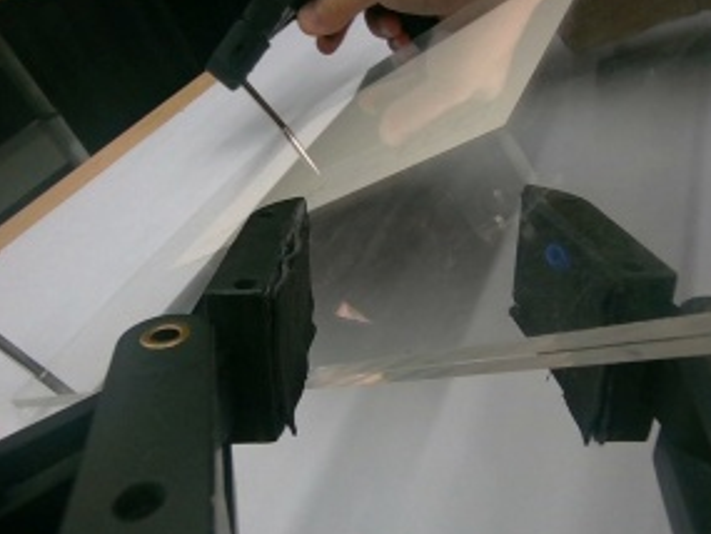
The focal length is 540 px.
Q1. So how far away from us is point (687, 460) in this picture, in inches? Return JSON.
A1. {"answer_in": 2.6}

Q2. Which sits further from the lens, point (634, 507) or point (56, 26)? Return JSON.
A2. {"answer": "point (56, 26)"}

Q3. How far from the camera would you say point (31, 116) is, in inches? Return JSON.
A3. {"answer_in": 66.4}

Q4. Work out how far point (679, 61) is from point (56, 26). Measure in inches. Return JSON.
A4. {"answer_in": 89.3}

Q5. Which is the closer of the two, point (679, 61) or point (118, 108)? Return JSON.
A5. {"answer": "point (679, 61)"}

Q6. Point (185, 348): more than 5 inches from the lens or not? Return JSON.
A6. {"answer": false}

